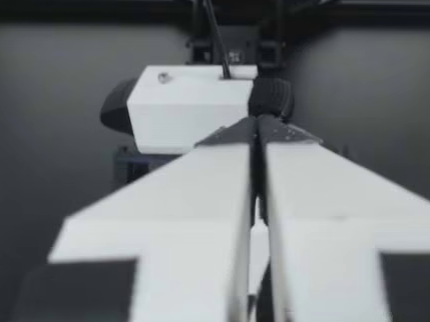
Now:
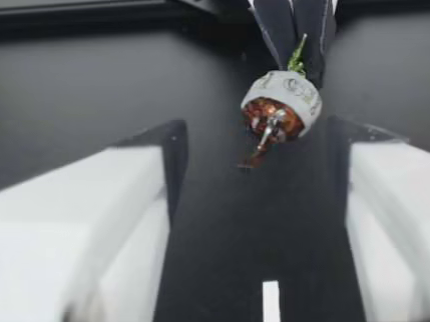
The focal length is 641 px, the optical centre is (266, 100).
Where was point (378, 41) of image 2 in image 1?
[350, 46]
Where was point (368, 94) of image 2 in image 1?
[338, 85]
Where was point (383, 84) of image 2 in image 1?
[351, 79]
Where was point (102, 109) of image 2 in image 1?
[115, 80]
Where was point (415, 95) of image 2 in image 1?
[376, 89]
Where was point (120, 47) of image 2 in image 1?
[132, 33]
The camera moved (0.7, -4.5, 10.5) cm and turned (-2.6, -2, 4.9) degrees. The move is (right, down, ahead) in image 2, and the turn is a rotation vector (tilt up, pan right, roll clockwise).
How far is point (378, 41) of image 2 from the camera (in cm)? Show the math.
In image 1: (350, 46)
Lens distortion: small
Without the rotation = (350, 46) rotated by (2.6, 2, -4.9) degrees = (367, 8)
Shift in y = 8 - 41 = -33 px
Pixels from centre = 8 - 100 = -92 px
Depth = (focal length · move down - pixels from centre · move ahead) / shift = (641 · (-4.5) - (-92) · 10.5) / (-33) = (-2884.5 - (-966)) / (-33) = -1918.5 / (-33) = 58.1 cm
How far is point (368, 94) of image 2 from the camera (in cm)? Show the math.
In image 1: (338, 85)
Lens distortion: small
Without the rotation = (338, 85) rotated by (2.6, 2, -4.9) degrees = (358, 49)
Shift in y = 49 - 94 = -45 px
Pixels from centre = 49 - 100 = -51 px
Depth = (focal length · move down - pixels from centre · move ahead) / shift = (641 · (-4.5) - (-51) · 10.5) / (-45) = (-2884.5 - (-535.5)) / (-45) = -2349 / (-45) = 52.2 cm
